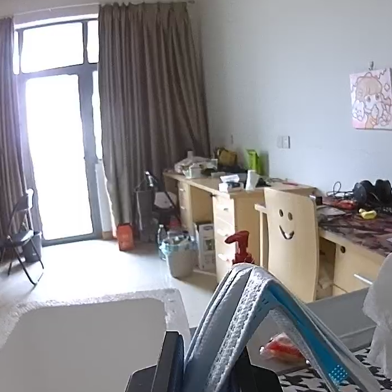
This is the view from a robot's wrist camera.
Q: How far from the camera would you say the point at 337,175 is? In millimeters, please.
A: About 1832 millimeters.
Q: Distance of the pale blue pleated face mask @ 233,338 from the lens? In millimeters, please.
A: Depth: 94 millimeters.
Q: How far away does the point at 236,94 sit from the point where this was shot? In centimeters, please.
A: About 304.4 centimeters.
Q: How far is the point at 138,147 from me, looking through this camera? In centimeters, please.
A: Its depth is about 368.8 centimeters.
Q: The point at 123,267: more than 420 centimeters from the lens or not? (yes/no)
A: no
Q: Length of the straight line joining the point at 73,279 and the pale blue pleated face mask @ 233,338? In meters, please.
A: Best guess: 2.883 meters.
